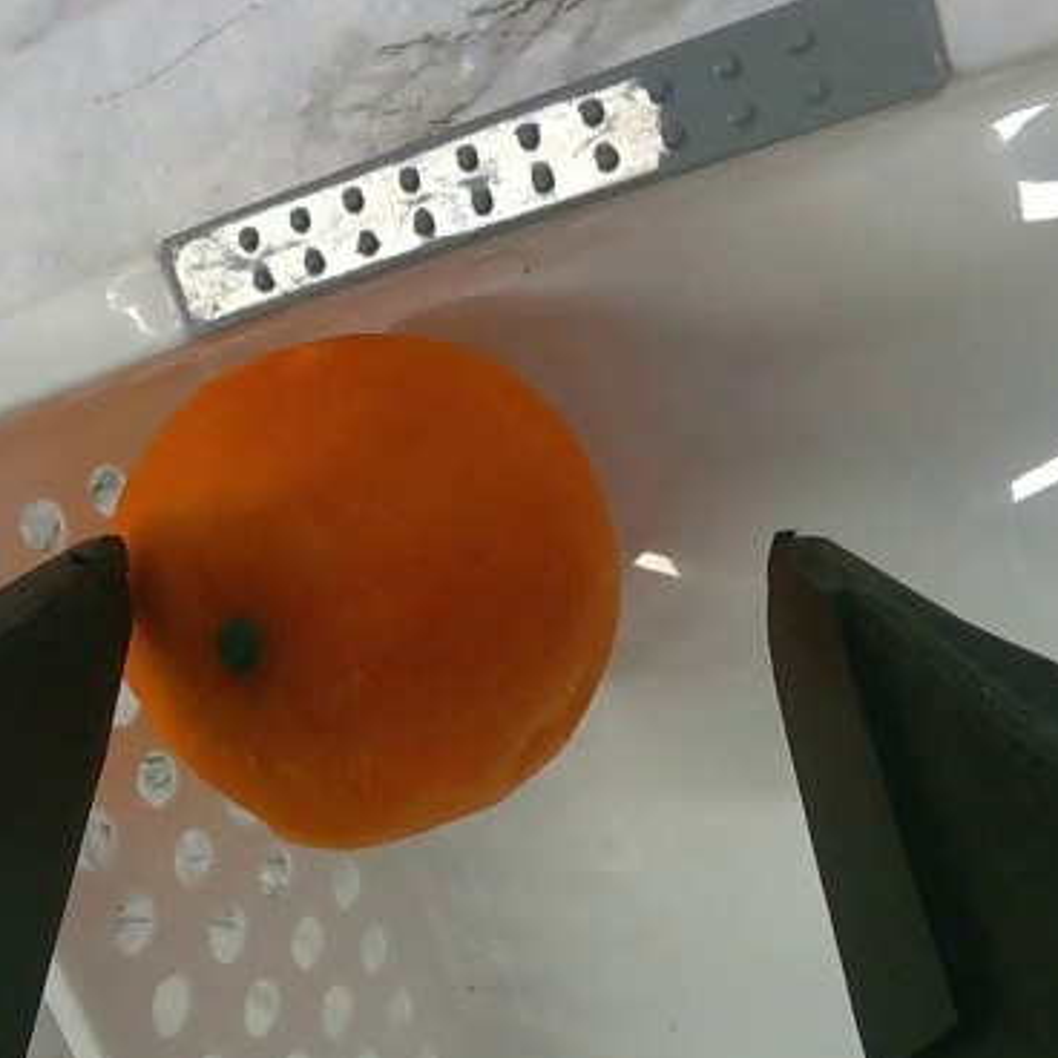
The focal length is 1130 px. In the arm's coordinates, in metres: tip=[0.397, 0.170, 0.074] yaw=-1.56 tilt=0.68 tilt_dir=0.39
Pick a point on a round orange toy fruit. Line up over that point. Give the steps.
Round orange toy fruit: at (366, 527)
Where the gripper would land: (462, 567)
Offset right in the image ≈ -0.008 m
Offset up in the image ≈ 0.009 m
Image right, in the arm's axes = (cos(yaw), sin(yaw)) = (cos(-1.56), sin(-1.56)) = (0.011, -1.000)
Image up, in the arm's axes = (-sin(yaw), cos(yaw)) = (1.000, 0.011)
Move = offset right × image right + offset up × image up = -0.008 × (0.011, -1.000) + 0.009 × (1.000, 0.011) = (0.009, 0.008) m
Target = tip + move = (0.397, 0.170) + (0.009, 0.008) = (0.406, 0.178) m
Distance to move = √(0.009² + 0.008²) = 0.012 m
Lined up before moving (within 0.02 m)? 0.012 < 0.02, so yes
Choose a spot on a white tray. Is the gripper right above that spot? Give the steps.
White tray: at (1050, 332)
Where the gripper would land: (462, 567)
Offset right in the image ≈ 0.077 m
Offset up in the image ≈ 0.025 m
Image right, in the arm's axes = (cos(yaw), sin(yaw)) = (cos(-1.56), sin(-1.56)) = (0.011, -1.000)
Image up, in the arm's axes = (-sin(yaw), cos(yaw)) = (1.000, 0.011)
Move = offset right × image right + offset up × image up = 0.077 × (0.011, -1.000) + 0.025 × (1.000, 0.011) = (0.026, -0.077) m
Target = tip + move = (0.397, 0.170) + (0.026, -0.077) = (0.423, 0.093) m
Distance to move = √(0.026² + (-0.077)²) = 0.081 m
Lined up (within 0.02 m)? 0.081 ≥ 0.02, so no
